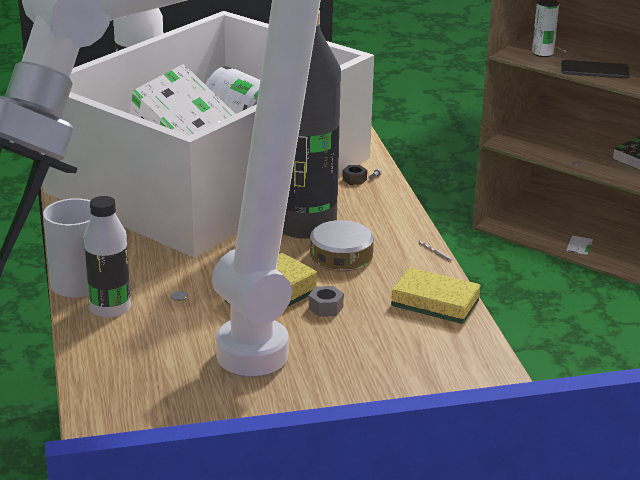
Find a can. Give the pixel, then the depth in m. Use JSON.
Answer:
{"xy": [341, 245], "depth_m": 1.672}

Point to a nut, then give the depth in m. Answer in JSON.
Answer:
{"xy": [326, 301], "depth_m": 1.579}

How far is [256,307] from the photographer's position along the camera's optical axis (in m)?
1.427

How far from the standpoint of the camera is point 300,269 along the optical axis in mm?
1621

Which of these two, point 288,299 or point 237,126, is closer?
point 288,299

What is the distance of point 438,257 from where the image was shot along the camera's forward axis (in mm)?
1719

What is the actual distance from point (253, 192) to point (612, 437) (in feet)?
1.515

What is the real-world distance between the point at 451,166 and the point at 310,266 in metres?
2.026

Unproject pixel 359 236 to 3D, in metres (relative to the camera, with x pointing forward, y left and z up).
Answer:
(1.694, -0.052, 0.005)

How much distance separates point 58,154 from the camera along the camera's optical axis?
126.2cm

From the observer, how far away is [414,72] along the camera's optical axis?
428.7 cm

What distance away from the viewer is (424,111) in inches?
157.67

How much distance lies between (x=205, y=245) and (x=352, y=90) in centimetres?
34.7

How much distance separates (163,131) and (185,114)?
0.441 feet

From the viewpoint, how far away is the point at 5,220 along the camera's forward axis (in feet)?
10.959

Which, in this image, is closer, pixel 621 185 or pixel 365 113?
pixel 365 113

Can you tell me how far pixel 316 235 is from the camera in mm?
1695

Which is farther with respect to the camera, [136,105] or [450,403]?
[136,105]

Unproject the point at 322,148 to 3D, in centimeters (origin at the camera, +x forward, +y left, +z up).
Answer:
(169.7, -0.3, 12.2)
